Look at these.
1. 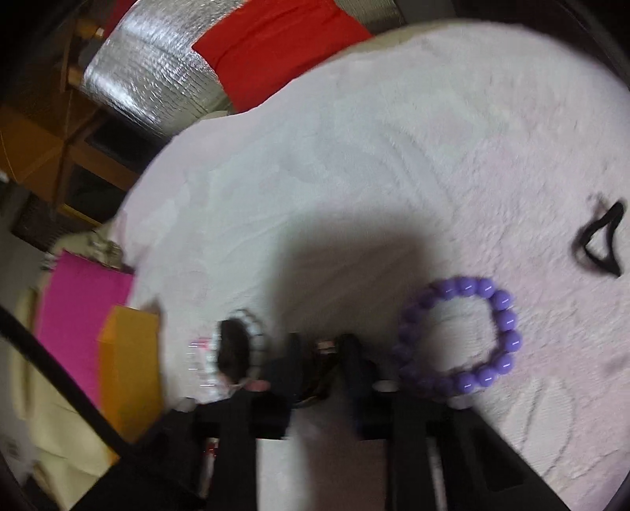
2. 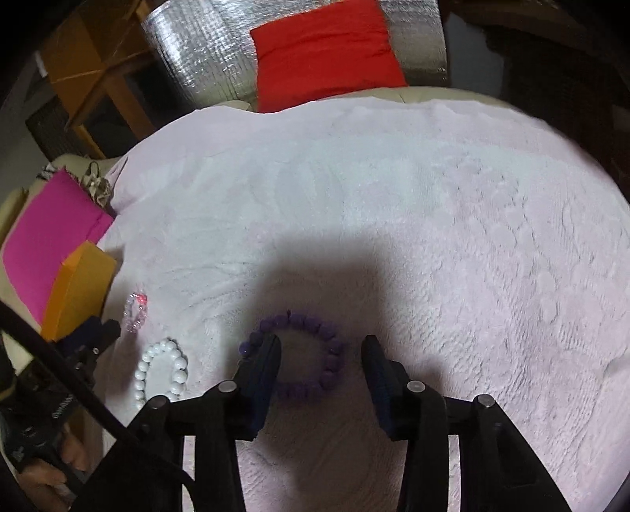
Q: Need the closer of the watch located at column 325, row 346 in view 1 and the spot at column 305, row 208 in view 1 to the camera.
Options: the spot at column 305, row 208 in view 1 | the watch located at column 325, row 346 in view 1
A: the watch located at column 325, row 346 in view 1
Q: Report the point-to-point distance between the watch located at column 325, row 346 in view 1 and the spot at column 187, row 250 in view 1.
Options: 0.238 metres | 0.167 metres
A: 0.238 metres
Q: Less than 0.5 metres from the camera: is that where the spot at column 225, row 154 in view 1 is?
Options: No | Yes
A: Yes
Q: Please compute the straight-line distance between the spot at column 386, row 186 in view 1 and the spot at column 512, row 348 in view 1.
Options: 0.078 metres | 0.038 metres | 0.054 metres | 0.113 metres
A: 0.113 metres
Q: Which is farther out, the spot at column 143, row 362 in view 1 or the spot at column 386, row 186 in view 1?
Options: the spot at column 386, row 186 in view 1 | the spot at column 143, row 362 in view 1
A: the spot at column 143, row 362 in view 1
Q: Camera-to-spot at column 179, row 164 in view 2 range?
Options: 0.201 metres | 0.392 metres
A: 0.392 metres
